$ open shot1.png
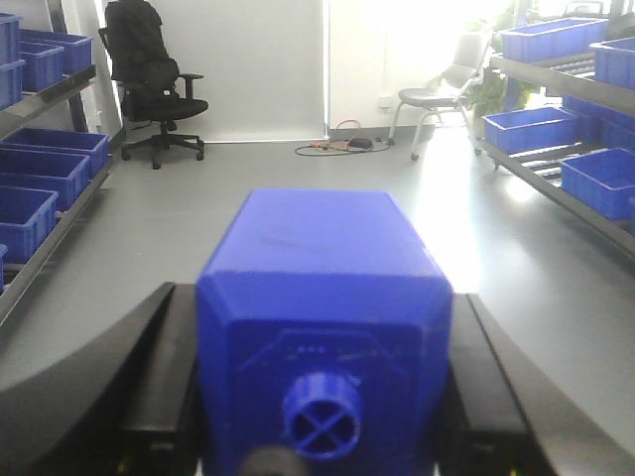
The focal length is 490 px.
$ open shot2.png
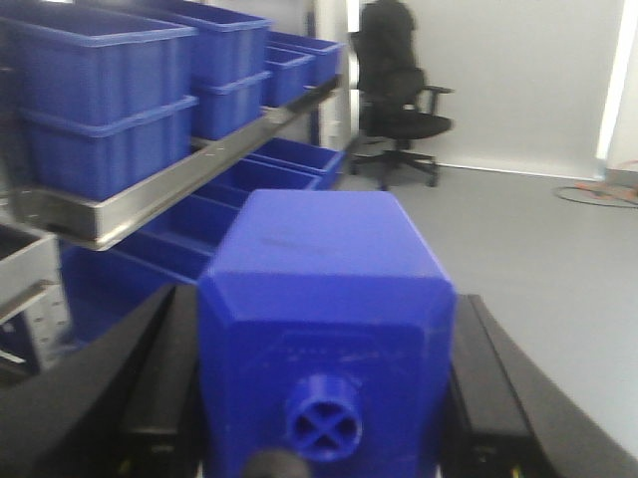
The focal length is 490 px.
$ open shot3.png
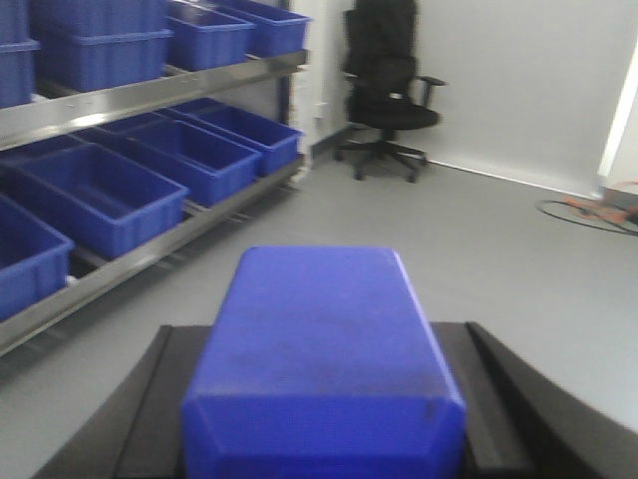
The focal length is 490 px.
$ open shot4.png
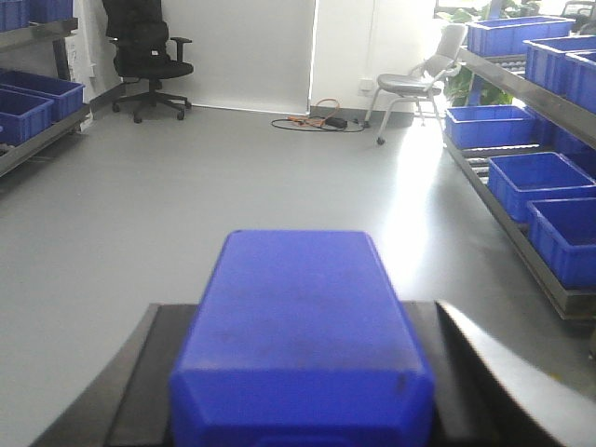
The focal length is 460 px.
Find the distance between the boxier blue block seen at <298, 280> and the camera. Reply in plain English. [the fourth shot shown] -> Looks like 97 millimetres.
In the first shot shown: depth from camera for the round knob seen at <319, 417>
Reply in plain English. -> I'd say 73 millimetres.
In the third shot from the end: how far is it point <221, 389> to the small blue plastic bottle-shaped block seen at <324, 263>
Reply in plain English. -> Around 27 millimetres.
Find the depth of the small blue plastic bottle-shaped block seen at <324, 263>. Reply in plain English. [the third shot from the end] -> Its depth is about 87 millimetres.
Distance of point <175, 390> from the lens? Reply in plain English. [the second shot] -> Maybe 83 millimetres.
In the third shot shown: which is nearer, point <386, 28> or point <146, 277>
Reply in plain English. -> Point <146, 277>, by the look of it.
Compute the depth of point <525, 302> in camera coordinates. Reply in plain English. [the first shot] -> Depth: 1870 millimetres.
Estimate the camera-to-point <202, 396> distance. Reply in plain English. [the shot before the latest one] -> 72 millimetres from the camera.
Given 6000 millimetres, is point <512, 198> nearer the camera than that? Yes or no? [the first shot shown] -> Yes
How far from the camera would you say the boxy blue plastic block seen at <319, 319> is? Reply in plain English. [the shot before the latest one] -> Somewhere near 92 millimetres.
